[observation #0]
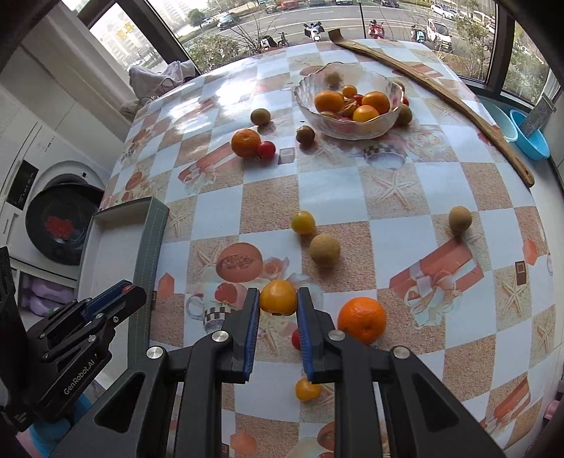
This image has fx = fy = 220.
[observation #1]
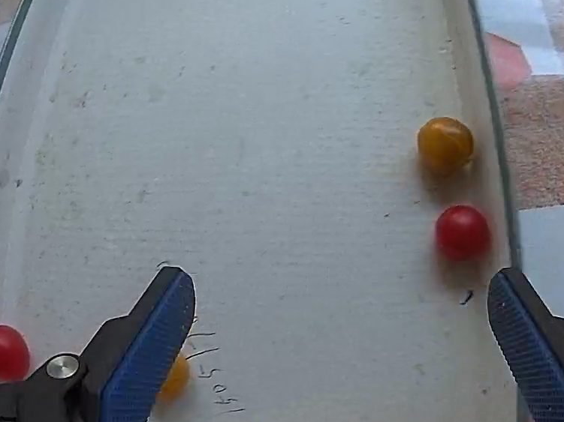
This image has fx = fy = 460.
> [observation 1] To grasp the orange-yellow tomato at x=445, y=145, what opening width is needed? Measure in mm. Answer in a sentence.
I'd say 23 millimeters.
